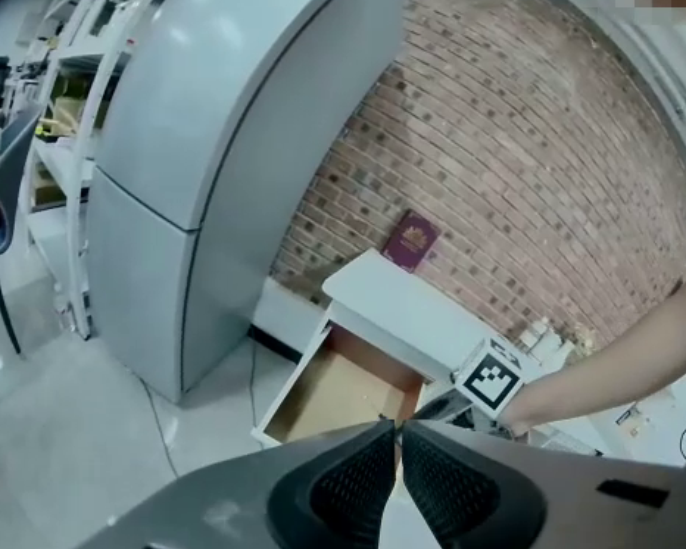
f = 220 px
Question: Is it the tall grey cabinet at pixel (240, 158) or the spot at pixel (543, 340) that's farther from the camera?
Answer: The spot at pixel (543, 340)

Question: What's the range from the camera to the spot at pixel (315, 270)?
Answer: 105.4 centimeters

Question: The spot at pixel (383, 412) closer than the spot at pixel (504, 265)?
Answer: Yes

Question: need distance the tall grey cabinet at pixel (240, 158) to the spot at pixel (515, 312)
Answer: 120.7 centimeters

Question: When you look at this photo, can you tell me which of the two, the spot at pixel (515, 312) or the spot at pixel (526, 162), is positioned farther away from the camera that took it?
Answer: The spot at pixel (515, 312)

